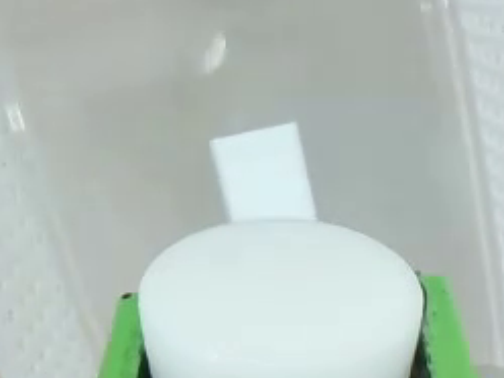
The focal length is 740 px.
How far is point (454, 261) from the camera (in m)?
0.323
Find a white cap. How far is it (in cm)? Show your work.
Position in the image: (275, 326)
Endpoints: (143, 329), (417, 329)
Apparent span = 417 - 143 = 274 px
True span ≈ 5.2 cm
Depth = focal length * true span / apparent span = 740 * 5.2 / 274 = 14.0 cm
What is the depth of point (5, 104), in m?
0.292
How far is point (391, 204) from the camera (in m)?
0.314
